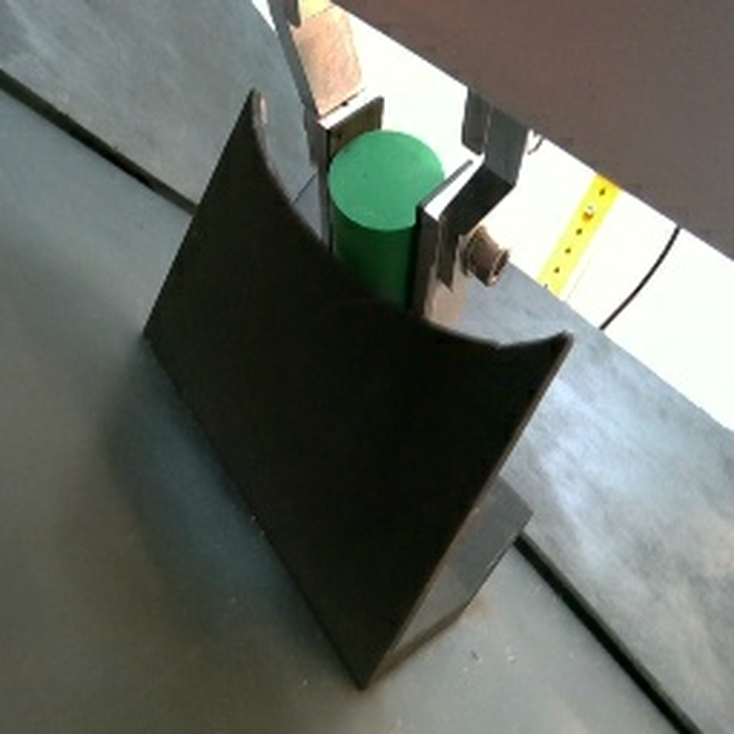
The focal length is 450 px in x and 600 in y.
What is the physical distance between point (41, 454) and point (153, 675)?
0.140 ft

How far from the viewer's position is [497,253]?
107 mm

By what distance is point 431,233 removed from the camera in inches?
4.30

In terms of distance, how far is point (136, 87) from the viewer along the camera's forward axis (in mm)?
338

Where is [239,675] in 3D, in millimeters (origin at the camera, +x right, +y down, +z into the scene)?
(-22, 43, 83)

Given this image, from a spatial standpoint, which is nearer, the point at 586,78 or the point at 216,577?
the point at 586,78

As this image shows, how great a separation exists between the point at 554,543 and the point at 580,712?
0.423 ft

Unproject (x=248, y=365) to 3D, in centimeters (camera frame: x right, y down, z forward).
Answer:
(-3.3, -0.1, 13.4)

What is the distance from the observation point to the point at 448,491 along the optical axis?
9.9 centimetres

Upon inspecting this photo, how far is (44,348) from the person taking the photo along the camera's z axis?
0.115 meters

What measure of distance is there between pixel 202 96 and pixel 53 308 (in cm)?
31.6

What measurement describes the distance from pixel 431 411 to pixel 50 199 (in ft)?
0.614

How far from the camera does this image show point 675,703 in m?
0.248

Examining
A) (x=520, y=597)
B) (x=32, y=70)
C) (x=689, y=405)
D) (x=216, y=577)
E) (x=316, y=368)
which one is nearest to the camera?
(x=216, y=577)

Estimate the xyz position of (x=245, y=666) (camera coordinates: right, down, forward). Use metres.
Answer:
(-0.022, 0.043, 0.086)

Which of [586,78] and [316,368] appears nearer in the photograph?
[586,78]

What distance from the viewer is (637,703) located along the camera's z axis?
233 millimetres

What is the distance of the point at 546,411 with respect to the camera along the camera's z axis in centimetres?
35.5

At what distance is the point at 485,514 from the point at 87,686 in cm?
14.9

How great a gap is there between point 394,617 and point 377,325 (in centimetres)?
5.2

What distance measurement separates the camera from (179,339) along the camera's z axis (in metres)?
0.151

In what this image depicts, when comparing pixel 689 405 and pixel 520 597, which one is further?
pixel 689 405

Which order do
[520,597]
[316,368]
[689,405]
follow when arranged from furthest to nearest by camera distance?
[689,405], [520,597], [316,368]
